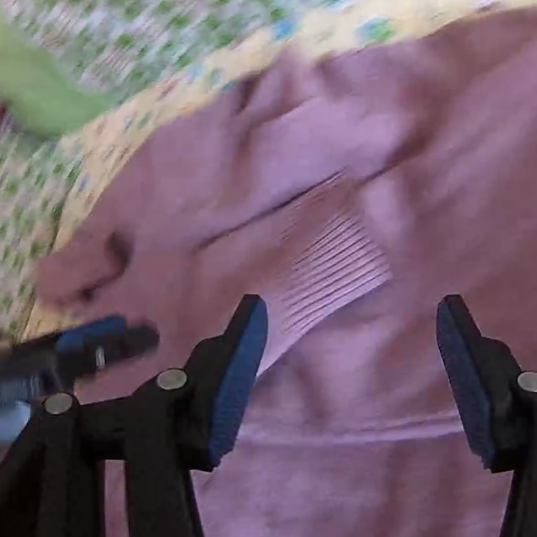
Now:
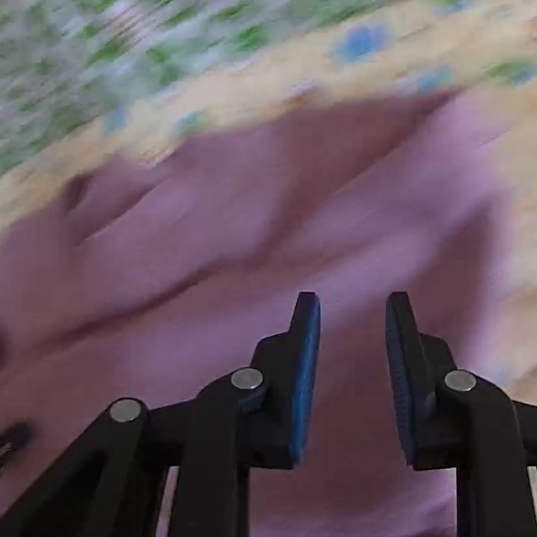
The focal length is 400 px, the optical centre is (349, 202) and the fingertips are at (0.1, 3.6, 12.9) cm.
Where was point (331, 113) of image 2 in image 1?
[512, 23]
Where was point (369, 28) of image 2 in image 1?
out of view
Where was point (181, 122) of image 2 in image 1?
[364, 27]
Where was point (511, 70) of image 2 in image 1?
out of view
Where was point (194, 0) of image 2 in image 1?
out of view
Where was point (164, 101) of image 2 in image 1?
[342, 9]
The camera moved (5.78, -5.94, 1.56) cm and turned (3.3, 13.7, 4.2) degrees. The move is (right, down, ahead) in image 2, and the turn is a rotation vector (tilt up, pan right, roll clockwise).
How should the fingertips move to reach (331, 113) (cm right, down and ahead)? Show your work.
Match in image 1: (512, 23)
Lens distortion: too large to triangulate
Depth by eye ≈ 21.3 cm
Right of the camera = (x − centre x) × depth / focal length = (331 − 349) × 21.3 / 400 = -1.0 cm
Down from the camera = (y − centre y) × depth / focal length = (113 − 202) × 21.3 / 400 = -4.7 cm
Offset = (right, down, depth) − fingertips = (-1.0, -4.7, 21.3) − (0.1, 3.6, 12.9) = (-1.1, -8.3, 8.4) cm
Would closing now pinch that exact spot? no
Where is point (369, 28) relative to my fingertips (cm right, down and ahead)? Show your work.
Match in image 1: out of view, so can't triangulate
Depth by eye ≈ 25.7 cm
Right of the camera ≈ 1.4 cm
Down from the camera ≈ -12.0 cm
Offset = (right, down, depth) − fingertips = (1.4, -12.0, 25.7) − (0.1, 3.6, 12.9) = (1.3, -15.6, 12.8) cm
Would closing now pinch that exact spot? no
